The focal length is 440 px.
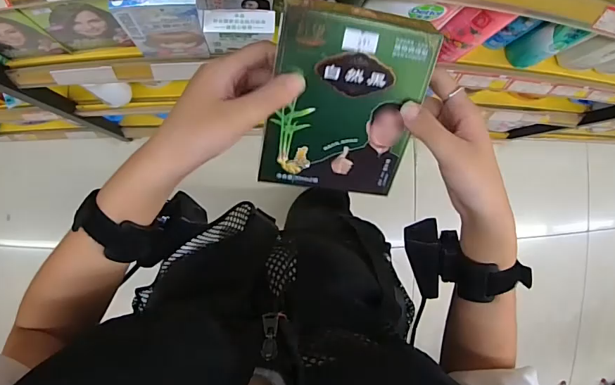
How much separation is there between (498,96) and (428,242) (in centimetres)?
65.2

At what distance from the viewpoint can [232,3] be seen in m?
0.437

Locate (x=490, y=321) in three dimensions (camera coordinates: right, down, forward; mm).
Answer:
(151, 105, 322)

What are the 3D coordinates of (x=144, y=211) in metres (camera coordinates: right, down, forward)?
(-0.113, 0.014, 0.286)

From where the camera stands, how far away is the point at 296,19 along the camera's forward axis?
0.241m

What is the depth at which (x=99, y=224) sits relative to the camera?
273 millimetres

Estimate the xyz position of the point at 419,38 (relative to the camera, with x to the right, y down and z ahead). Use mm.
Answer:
(71, -94, 251)

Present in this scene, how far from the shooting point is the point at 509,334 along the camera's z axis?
325 millimetres

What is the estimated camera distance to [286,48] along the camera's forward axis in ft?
0.818

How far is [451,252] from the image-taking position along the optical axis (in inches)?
13.30

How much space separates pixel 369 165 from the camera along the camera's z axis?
0.308m

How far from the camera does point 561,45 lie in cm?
47.5

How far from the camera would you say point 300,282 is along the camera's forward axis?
0.405 meters
